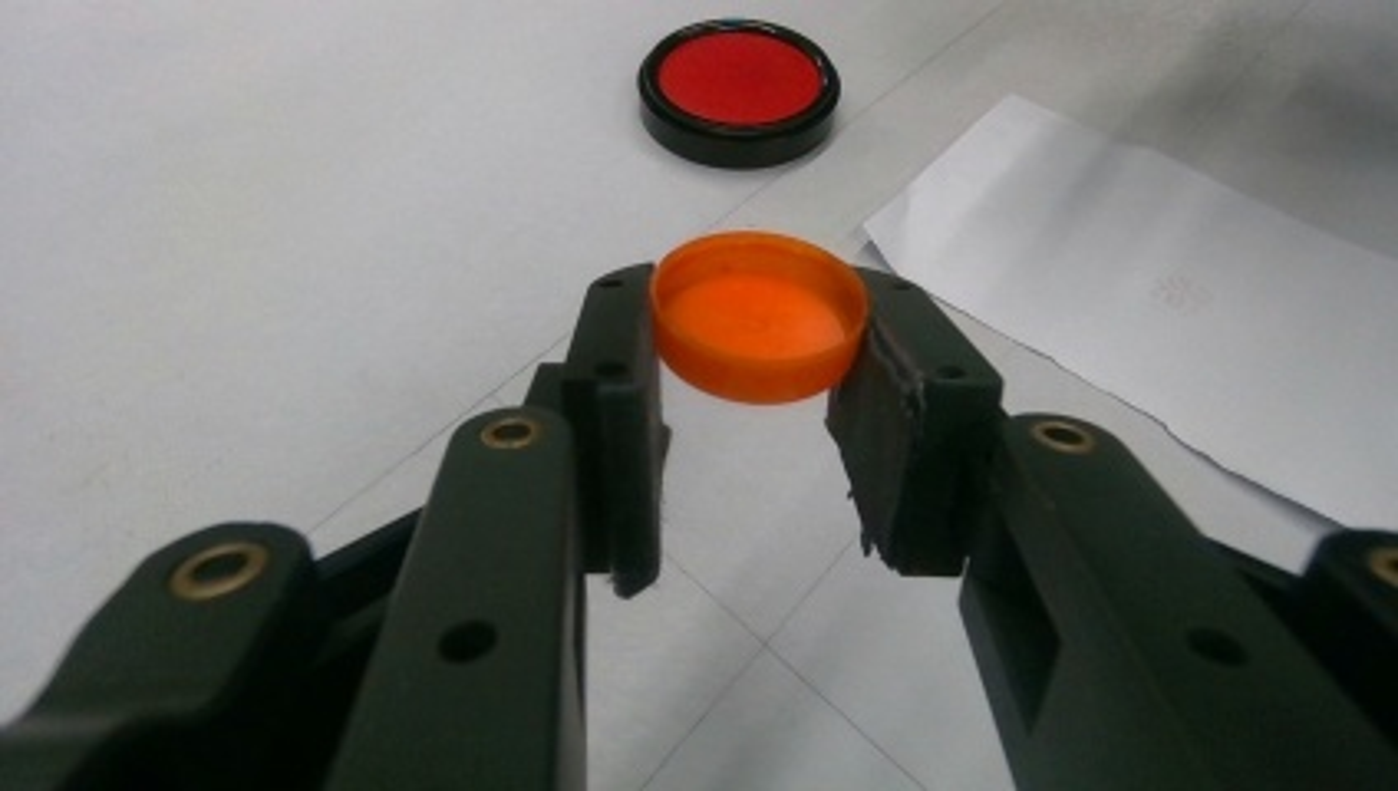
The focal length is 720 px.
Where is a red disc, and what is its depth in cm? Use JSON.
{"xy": [740, 77], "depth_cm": 24.3}
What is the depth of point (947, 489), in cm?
8.5
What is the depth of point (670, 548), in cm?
16.3
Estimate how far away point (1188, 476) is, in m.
0.175
